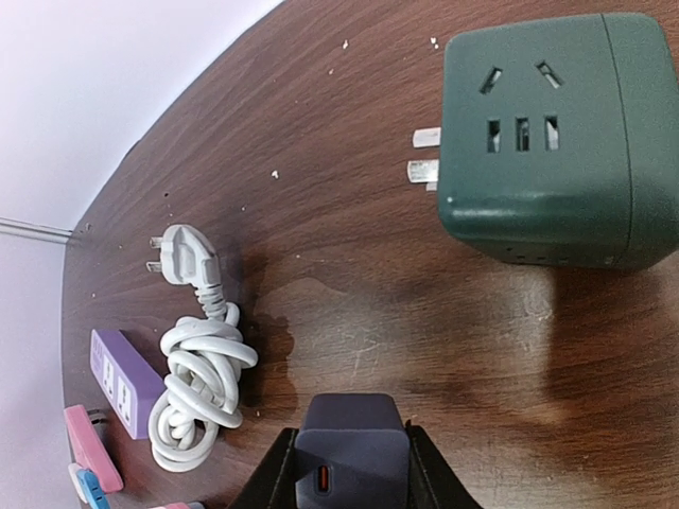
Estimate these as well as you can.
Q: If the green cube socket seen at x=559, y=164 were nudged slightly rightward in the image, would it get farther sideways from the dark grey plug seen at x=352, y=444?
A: Yes.
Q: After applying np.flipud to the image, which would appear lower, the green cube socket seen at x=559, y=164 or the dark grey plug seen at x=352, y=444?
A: The green cube socket.
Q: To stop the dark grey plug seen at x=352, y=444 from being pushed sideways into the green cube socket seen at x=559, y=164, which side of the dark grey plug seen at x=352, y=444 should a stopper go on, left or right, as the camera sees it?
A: Right.
